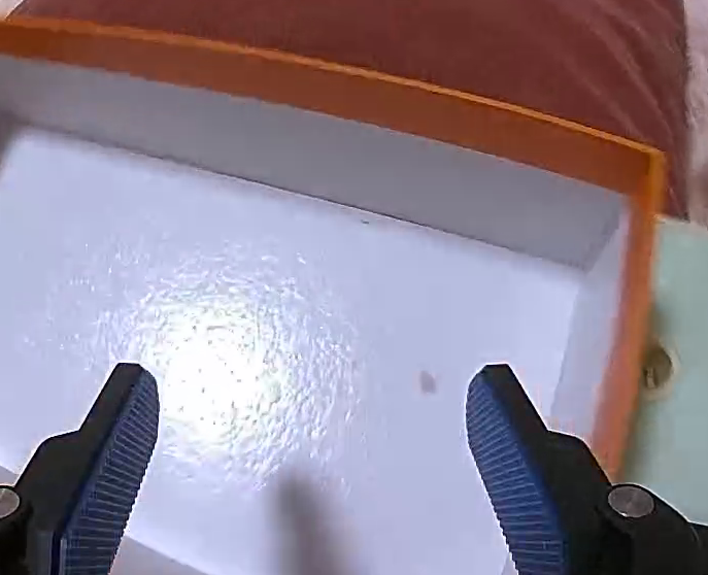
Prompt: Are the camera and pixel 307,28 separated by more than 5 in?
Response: Yes

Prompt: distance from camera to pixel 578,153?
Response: 5.5 in

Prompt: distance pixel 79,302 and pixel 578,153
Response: 6.1 in

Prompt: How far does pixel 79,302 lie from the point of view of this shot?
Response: 7.6 in

